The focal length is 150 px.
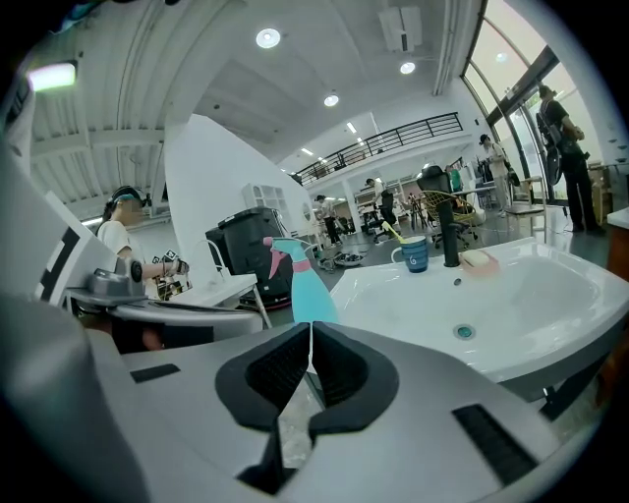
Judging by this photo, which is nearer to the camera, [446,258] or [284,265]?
[446,258]

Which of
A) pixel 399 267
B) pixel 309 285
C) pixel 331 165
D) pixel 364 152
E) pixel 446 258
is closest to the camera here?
pixel 309 285

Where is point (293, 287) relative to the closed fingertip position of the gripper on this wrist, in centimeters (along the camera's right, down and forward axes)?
(-2.8, 1.8, 15.6)

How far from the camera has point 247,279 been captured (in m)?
0.88

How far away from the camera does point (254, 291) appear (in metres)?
0.91

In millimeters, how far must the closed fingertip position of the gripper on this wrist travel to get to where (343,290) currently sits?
331

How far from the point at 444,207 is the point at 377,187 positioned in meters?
3.55

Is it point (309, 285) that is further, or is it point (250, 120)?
point (250, 120)

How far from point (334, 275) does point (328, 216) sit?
107.17 inches

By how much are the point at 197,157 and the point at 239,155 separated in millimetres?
1045

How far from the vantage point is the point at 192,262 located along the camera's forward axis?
1214mm

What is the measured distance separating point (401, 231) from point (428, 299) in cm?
360.1

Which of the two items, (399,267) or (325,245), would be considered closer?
(399,267)

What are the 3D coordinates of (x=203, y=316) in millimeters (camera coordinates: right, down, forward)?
(-68, 43, 75)

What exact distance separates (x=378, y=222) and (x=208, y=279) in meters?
3.49

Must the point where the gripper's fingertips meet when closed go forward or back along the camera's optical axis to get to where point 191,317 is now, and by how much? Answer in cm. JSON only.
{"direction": "back", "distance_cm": 3.8}

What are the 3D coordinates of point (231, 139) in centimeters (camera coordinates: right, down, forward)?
(-176.5, -238.1, 255.9)

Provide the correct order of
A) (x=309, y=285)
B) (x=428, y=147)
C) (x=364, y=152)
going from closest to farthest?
(x=309, y=285), (x=428, y=147), (x=364, y=152)

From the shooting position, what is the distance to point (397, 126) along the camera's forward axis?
4.04m

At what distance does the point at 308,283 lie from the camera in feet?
0.80

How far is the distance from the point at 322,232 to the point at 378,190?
1932 millimetres

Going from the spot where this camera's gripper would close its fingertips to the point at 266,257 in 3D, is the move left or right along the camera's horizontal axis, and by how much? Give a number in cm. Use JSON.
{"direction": "left", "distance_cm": 42.3}

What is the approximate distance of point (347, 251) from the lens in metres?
3.05

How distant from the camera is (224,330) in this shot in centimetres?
8.5

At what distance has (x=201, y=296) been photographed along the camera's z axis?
0.75 meters

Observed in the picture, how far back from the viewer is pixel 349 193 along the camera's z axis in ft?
17.33

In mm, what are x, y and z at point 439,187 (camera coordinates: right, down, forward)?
(1740, -837, 1578)
